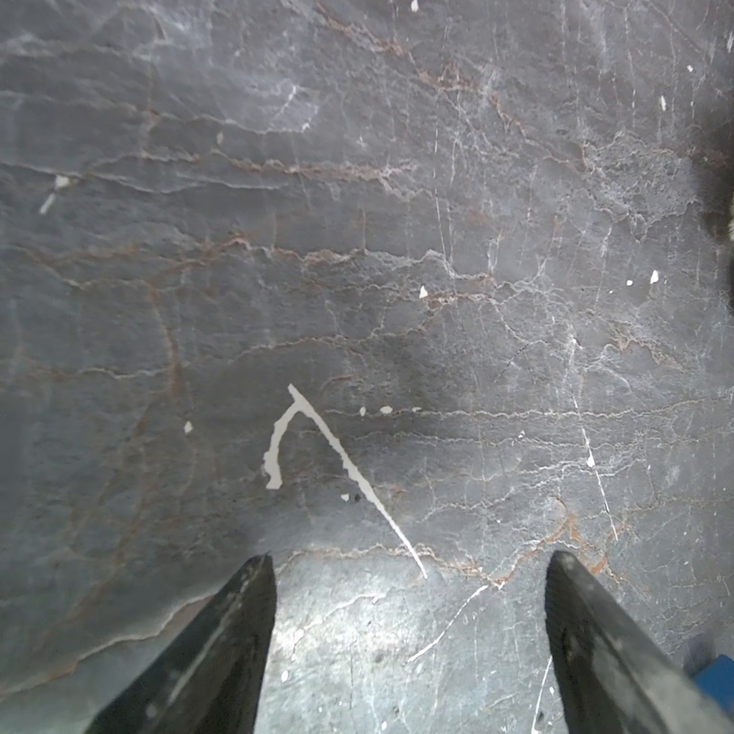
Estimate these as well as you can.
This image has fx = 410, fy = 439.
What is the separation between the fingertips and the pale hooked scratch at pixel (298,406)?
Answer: 5 cm
